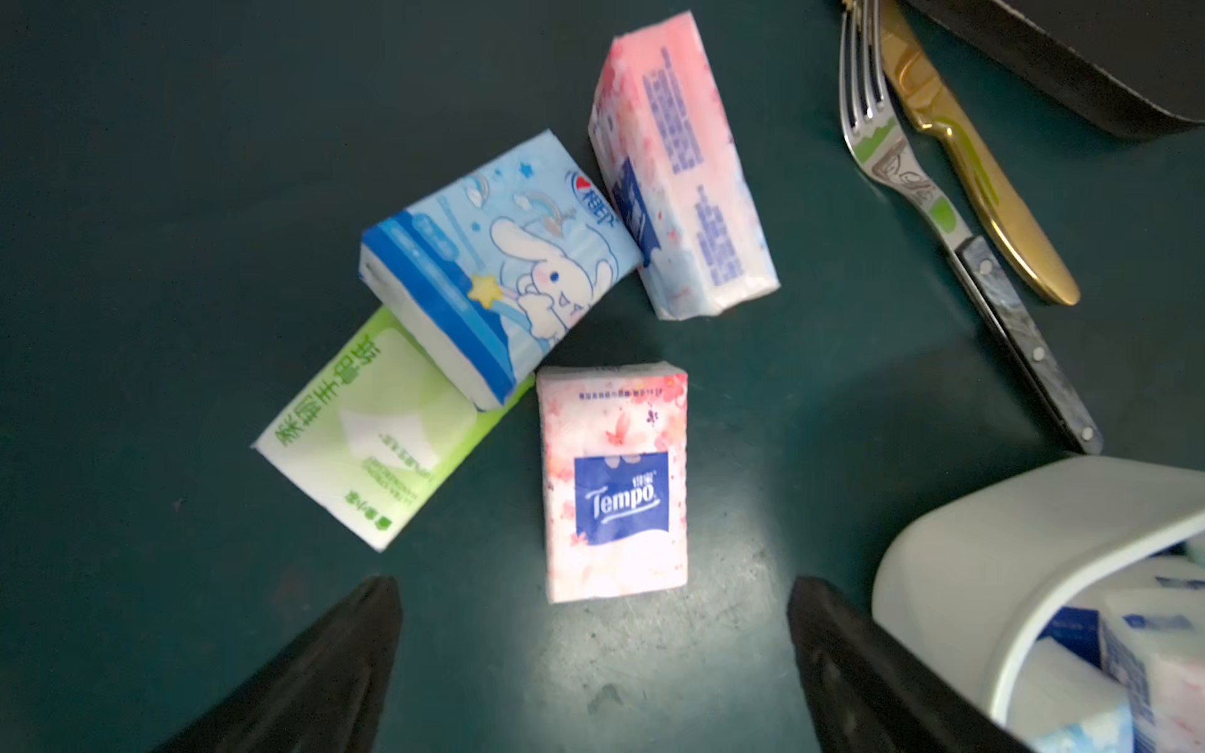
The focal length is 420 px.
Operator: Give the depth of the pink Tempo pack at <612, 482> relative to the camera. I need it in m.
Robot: In this image, the depth of the pink Tempo pack at <612, 482> is roughly 0.128m.
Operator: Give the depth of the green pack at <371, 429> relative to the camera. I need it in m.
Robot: In this image, the depth of the green pack at <371, 429> is roughly 0.131m.
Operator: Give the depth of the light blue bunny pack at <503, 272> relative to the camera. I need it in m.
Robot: In this image, the depth of the light blue bunny pack at <503, 272> is roughly 0.117m.
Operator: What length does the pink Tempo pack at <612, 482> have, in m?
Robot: A ruler laid along the pink Tempo pack at <612, 482> would read about 0.067m.
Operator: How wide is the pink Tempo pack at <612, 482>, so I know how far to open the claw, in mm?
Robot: Side to side, the width of the pink Tempo pack at <612, 482> is about 43mm.
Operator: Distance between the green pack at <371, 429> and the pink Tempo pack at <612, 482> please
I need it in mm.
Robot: The Euclidean distance from the green pack at <371, 429> to the pink Tempo pack at <612, 482> measures 76mm.
